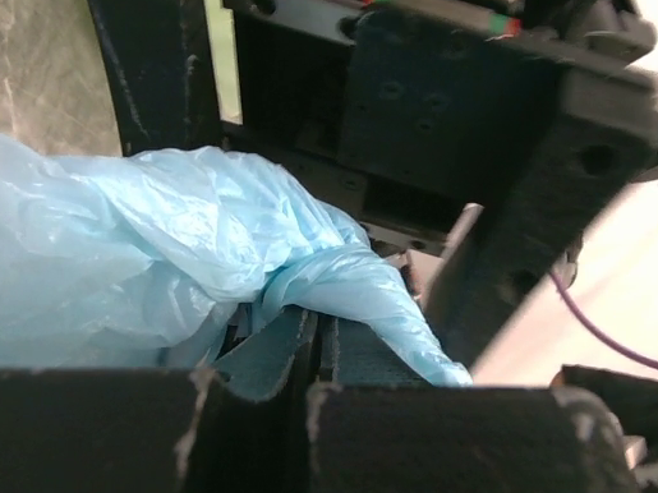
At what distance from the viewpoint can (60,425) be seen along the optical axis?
33 mm

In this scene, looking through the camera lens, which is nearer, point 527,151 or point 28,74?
point 527,151

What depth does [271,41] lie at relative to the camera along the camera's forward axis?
0.410ft

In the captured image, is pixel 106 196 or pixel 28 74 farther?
pixel 28 74

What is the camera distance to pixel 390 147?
0.123m

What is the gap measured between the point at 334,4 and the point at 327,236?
5.0 cm

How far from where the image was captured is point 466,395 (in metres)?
0.033

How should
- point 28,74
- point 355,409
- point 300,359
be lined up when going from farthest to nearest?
point 28,74 → point 300,359 → point 355,409

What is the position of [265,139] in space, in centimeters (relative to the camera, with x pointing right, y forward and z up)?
(-1.8, 14.0, 3.0)

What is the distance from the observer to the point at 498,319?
0.116m

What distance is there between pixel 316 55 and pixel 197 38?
0.035m

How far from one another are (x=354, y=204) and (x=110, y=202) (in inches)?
2.93

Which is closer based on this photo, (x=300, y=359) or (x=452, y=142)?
(x=300, y=359)

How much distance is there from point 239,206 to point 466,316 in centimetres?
5.8

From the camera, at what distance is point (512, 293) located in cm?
11.2

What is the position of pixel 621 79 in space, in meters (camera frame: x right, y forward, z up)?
(0.054, 0.089, 0.031)

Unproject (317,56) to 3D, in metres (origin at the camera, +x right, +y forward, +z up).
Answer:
(-0.003, 0.125, 0.048)

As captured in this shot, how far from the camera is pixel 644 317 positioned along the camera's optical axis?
3.933 ft

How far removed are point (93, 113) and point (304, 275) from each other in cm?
29.7

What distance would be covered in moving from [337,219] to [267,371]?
4.8 cm

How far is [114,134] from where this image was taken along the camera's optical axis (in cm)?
35.7

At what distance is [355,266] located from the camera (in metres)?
0.109

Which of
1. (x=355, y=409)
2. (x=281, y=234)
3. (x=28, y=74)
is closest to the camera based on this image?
(x=355, y=409)
